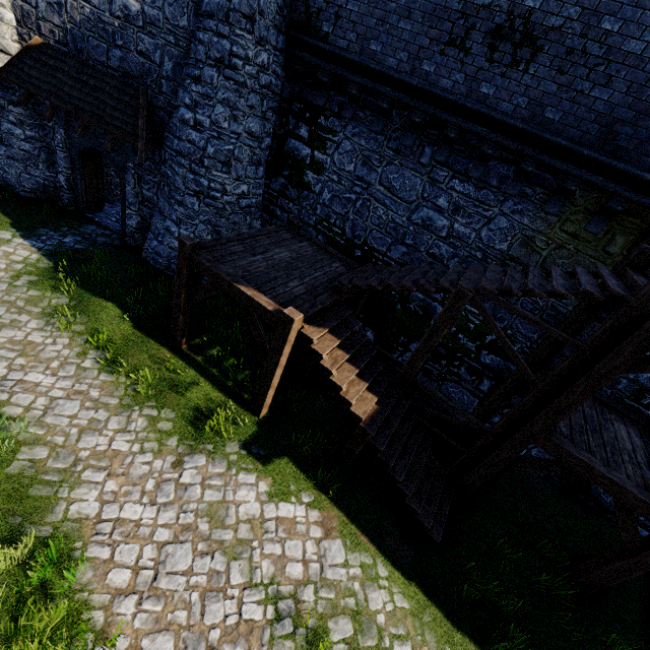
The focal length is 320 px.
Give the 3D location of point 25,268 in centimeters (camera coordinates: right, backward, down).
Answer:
(-905, -984, -171)

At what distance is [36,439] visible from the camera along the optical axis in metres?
6.12

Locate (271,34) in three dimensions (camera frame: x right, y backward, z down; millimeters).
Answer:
(-1377, -8391, -7512)

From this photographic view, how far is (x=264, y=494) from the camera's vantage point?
21.6 ft

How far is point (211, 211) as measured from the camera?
1018 centimetres

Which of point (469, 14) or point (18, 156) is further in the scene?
point (18, 156)

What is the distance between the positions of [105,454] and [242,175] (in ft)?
26.4

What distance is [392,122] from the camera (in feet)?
29.4

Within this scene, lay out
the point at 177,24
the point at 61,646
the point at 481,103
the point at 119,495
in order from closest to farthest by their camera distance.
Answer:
the point at 61,646 < the point at 119,495 < the point at 481,103 < the point at 177,24

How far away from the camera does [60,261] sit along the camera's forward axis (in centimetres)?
1045

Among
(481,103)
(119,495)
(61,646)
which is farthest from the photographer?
(481,103)

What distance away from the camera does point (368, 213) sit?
10.3 meters

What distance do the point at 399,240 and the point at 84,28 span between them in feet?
36.9

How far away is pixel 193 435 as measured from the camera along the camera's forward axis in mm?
7215

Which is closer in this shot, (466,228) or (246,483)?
(246,483)

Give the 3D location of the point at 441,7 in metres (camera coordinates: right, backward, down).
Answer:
(2.58, -7.20, -7.03)

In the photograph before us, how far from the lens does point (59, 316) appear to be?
28.8ft

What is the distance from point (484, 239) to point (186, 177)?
28.8 feet

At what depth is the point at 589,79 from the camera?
21.1 ft

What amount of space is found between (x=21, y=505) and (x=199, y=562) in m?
2.96

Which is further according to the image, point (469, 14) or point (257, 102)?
point (257, 102)

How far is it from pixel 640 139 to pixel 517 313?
4.33 m

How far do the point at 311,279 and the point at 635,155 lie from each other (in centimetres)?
709
